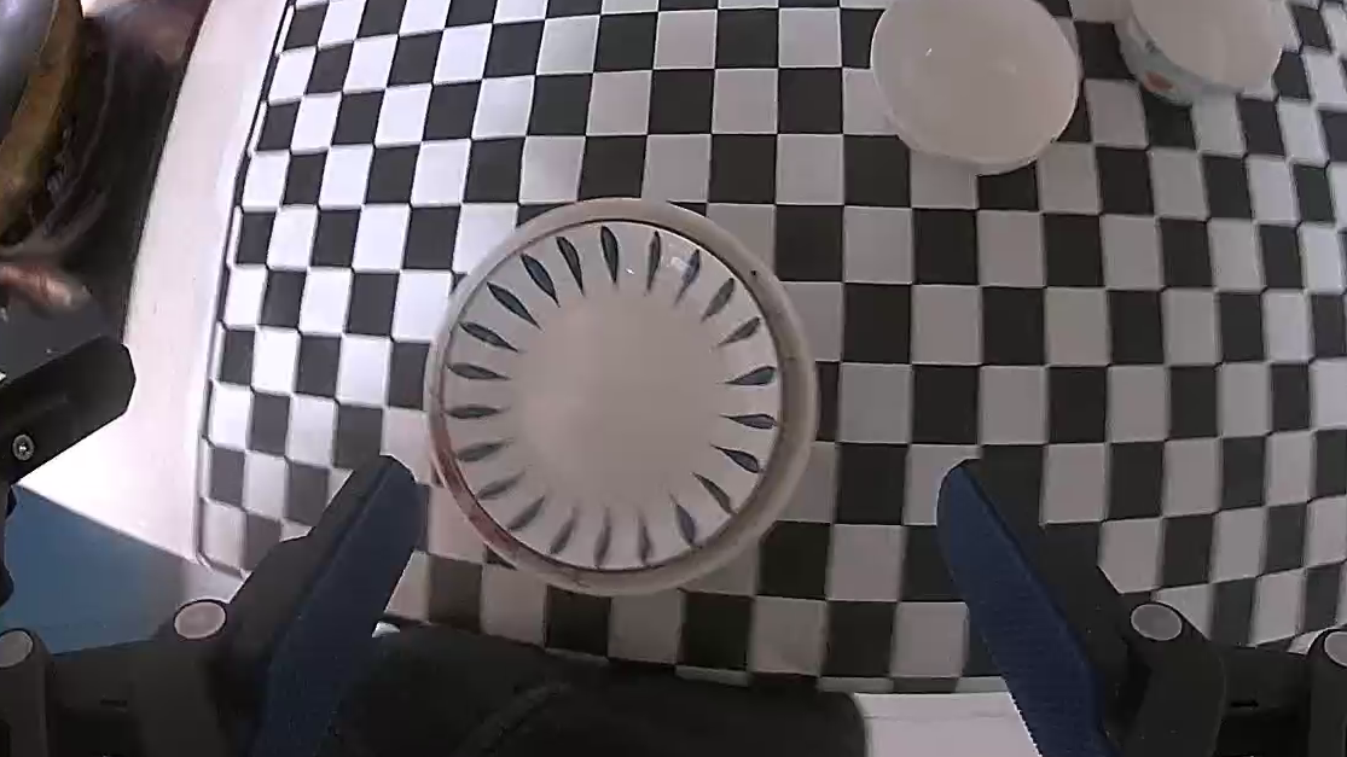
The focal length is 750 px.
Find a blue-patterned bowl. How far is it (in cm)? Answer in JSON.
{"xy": [622, 373], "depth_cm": 43.2}
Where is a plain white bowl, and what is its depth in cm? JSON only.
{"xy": [979, 74], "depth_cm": 41.1}
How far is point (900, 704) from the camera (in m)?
0.378
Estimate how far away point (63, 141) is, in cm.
50.6
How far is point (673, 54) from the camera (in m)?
0.494
